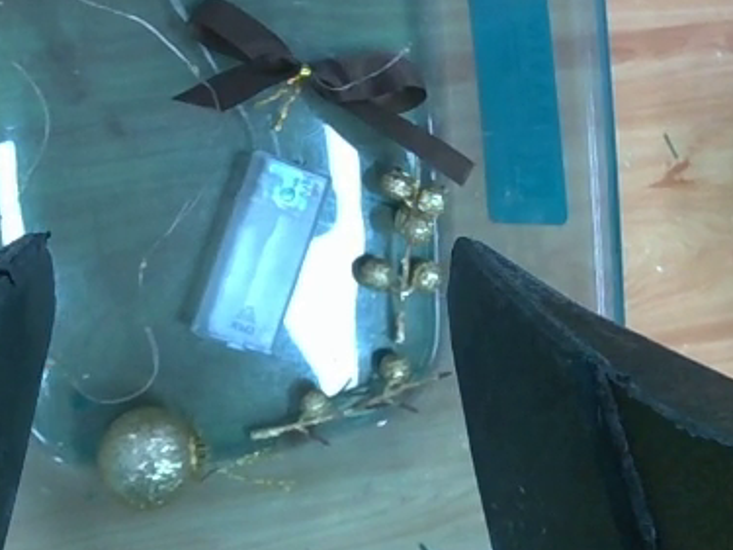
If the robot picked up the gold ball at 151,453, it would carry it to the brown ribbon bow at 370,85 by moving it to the right in the frame.
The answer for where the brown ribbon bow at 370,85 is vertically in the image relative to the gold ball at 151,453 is up.
